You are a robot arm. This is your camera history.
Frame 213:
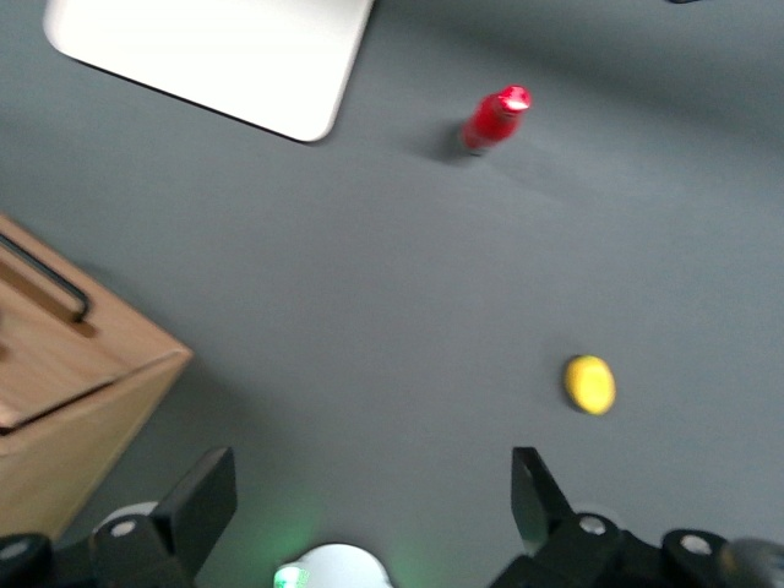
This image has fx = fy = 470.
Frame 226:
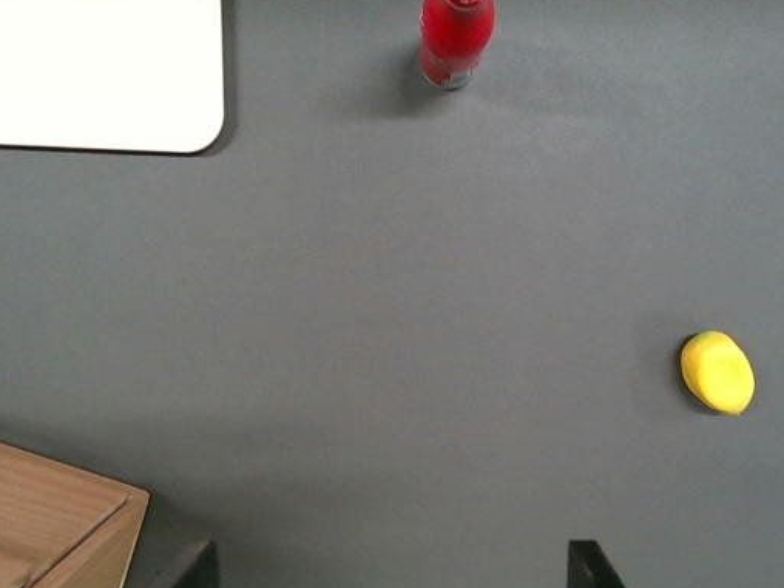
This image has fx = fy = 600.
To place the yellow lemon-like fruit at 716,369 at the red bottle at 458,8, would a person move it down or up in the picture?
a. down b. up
b
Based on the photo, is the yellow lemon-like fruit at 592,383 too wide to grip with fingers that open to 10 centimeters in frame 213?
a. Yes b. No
b
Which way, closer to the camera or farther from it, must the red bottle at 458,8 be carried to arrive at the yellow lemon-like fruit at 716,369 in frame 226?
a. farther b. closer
a
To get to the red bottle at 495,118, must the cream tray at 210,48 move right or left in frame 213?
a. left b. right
b
